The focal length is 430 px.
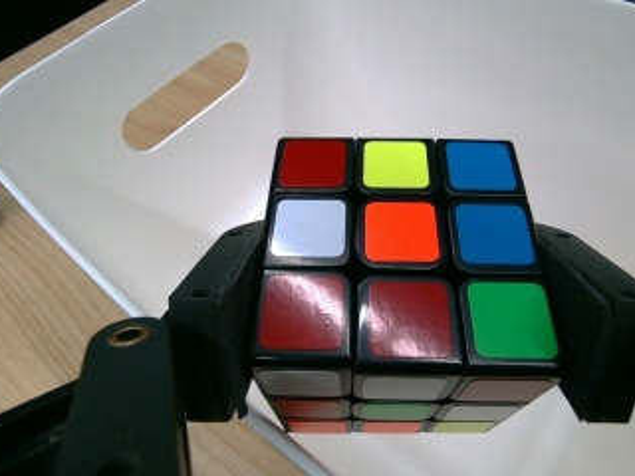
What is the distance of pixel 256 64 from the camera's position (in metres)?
0.25

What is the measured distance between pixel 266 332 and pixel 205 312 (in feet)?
0.04

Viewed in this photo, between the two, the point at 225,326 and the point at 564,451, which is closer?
the point at 225,326

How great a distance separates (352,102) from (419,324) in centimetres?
22.2

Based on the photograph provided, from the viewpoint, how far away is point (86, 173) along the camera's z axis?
206 millimetres

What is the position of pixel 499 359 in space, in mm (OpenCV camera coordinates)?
(32, 21, 72)

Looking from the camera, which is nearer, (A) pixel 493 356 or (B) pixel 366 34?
(A) pixel 493 356

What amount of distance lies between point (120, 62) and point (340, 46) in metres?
0.12

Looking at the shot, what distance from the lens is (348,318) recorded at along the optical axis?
0.08 m

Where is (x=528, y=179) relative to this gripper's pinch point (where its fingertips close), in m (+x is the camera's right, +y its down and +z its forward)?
(0.096, -0.038, 0.115)

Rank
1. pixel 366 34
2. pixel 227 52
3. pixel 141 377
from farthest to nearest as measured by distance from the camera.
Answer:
pixel 227 52, pixel 366 34, pixel 141 377

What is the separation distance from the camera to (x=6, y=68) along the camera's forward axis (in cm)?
47.0

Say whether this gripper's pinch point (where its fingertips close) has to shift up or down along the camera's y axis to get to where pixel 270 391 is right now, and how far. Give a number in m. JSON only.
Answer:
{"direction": "down", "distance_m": 0.024}

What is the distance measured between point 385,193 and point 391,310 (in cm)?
2.8

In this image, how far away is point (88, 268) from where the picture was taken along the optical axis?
11.7 cm

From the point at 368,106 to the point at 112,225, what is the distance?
0.16 meters

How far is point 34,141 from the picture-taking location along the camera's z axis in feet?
0.59

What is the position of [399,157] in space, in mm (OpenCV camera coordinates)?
(20, -19, 101)

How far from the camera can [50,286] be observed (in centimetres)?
30.7

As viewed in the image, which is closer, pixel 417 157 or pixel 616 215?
pixel 417 157

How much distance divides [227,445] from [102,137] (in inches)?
6.46

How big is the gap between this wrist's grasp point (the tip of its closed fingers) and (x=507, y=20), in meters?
0.14

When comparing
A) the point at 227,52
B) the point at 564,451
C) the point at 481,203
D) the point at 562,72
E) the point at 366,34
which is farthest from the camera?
the point at 227,52

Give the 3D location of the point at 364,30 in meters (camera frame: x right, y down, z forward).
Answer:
(0.026, -0.113, 0.233)

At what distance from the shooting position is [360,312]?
0.08 meters

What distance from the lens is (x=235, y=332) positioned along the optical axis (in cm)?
7.6

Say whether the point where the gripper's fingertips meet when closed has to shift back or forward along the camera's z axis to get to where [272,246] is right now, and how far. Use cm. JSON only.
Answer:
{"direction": "back", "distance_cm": 2.2}
